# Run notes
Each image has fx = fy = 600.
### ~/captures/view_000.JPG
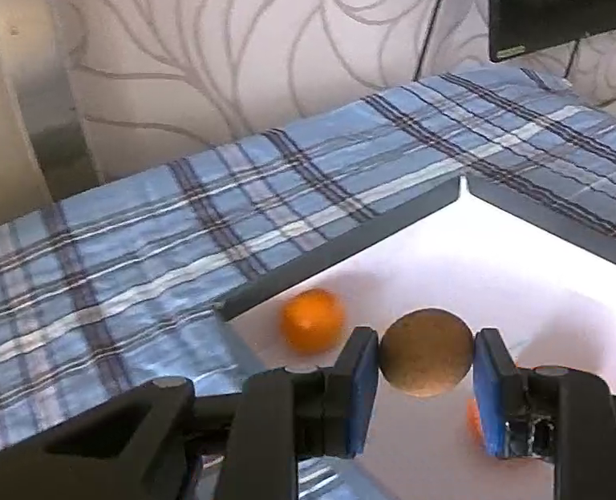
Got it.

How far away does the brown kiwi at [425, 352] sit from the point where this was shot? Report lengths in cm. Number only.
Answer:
14.5
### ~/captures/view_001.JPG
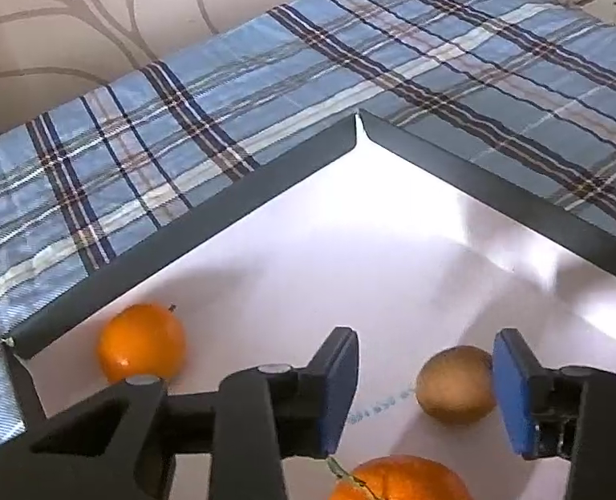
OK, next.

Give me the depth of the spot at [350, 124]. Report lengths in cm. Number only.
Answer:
25.4
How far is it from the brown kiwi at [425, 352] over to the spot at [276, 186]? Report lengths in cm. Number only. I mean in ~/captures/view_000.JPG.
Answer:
33.4
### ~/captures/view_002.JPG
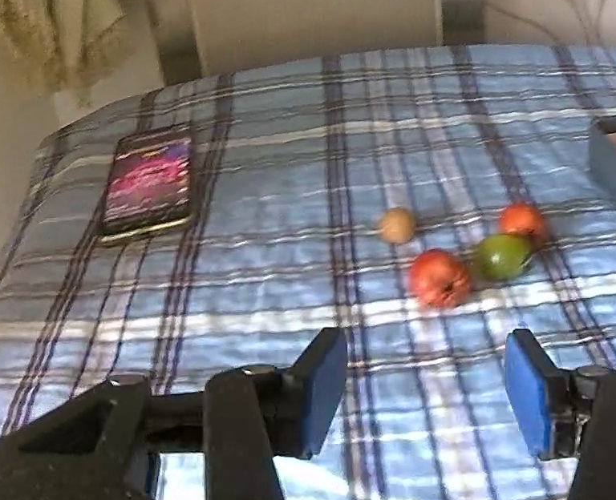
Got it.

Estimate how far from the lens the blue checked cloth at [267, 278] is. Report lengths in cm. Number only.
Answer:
38.2
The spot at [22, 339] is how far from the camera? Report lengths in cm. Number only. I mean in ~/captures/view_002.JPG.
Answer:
37.0
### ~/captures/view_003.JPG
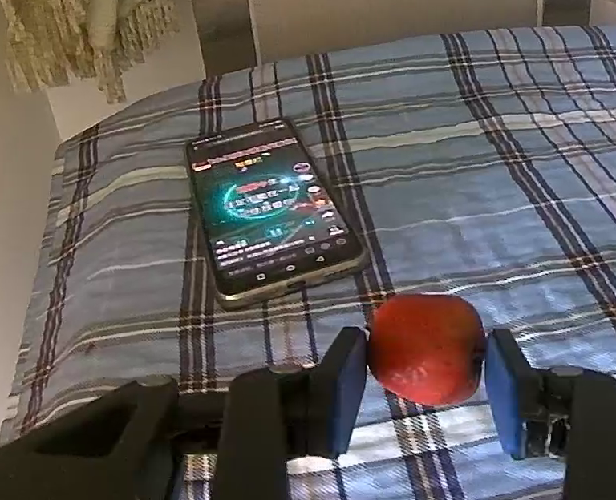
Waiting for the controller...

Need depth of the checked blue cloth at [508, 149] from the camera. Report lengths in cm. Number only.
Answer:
36.9
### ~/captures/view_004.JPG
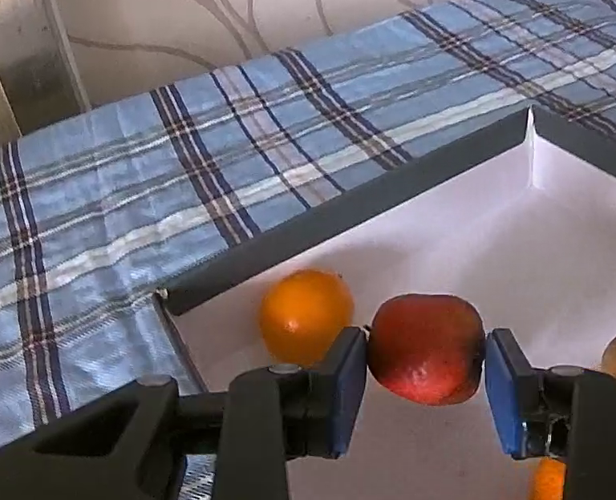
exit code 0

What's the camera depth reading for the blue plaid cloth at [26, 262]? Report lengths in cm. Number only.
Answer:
29.7
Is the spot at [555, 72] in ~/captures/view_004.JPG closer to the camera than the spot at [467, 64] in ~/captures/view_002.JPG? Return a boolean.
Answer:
true
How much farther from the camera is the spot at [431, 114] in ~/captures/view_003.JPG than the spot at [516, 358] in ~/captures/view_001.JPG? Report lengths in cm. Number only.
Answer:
29.4
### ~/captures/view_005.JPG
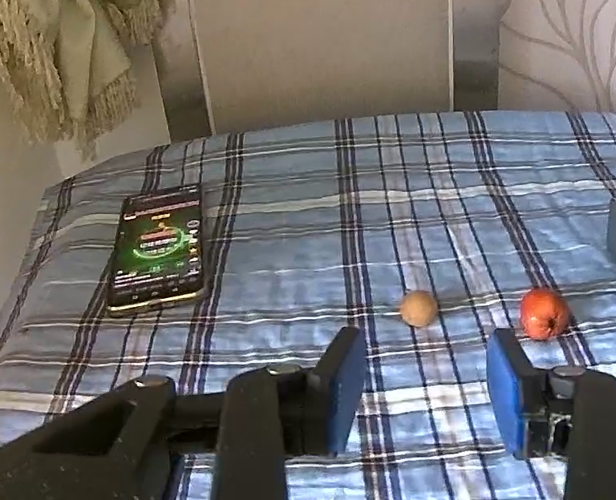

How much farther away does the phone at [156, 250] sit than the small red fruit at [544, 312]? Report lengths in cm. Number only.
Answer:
13.7
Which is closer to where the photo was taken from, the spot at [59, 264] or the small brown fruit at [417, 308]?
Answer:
small brown fruit at [417, 308]
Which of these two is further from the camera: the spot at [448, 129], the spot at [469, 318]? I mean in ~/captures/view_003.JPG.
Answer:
spot at [448, 129]
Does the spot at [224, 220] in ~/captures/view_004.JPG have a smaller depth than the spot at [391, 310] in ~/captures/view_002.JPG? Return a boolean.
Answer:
true
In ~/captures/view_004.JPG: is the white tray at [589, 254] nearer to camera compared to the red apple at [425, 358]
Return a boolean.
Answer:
false
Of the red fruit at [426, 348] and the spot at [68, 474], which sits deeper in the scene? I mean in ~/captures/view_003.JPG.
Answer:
red fruit at [426, 348]
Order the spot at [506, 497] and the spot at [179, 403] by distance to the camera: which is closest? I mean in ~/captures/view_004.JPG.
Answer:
spot at [179, 403]
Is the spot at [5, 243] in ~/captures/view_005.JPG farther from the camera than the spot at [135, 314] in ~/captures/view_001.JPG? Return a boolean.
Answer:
true
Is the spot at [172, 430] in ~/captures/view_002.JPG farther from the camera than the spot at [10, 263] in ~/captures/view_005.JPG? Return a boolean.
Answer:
false
